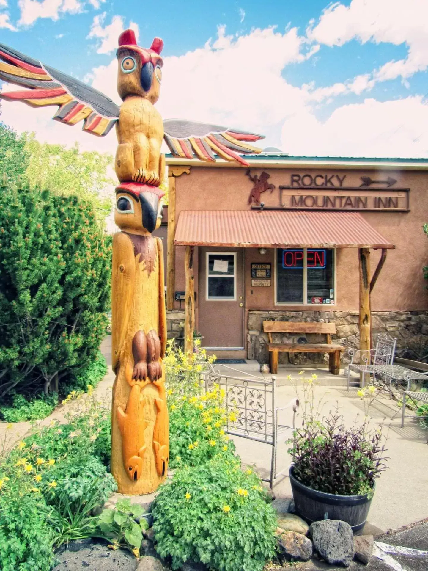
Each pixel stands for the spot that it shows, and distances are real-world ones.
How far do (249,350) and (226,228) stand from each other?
10.2ft

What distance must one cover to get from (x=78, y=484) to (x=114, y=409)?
0.60 m

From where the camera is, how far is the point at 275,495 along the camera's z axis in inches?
144

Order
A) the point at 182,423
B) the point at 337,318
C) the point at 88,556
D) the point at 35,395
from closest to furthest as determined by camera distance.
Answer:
1. the point at 88,556
2. the point at 182,423
3. the point at 35,395
4. the point at 337,318

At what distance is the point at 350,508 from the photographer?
3.02 meters

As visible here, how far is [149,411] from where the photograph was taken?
3.27m

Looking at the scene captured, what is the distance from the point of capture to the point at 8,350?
5.56 m

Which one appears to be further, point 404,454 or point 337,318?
point 337,318

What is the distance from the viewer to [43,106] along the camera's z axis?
9.41 feet

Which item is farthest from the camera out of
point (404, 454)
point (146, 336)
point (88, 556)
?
point (404, 454)

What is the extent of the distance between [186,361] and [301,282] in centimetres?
576

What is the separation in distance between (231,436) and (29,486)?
320 centimetres

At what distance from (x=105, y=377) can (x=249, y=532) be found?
21.7ft

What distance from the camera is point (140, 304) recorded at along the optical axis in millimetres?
3266

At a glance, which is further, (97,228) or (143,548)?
(97,228)

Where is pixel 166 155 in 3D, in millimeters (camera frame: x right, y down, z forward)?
(-1183, -3217, 9422)

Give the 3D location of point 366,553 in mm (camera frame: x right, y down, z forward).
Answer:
(1168, 2050, 2914)

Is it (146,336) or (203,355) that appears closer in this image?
(146,336)

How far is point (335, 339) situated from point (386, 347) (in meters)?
1.21

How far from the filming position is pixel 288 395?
7.38m

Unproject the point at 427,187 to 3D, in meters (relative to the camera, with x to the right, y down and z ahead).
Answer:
(5.59, -2.58, 9.97)

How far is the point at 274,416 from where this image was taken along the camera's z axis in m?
3.95

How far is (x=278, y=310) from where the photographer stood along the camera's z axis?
9641 mm
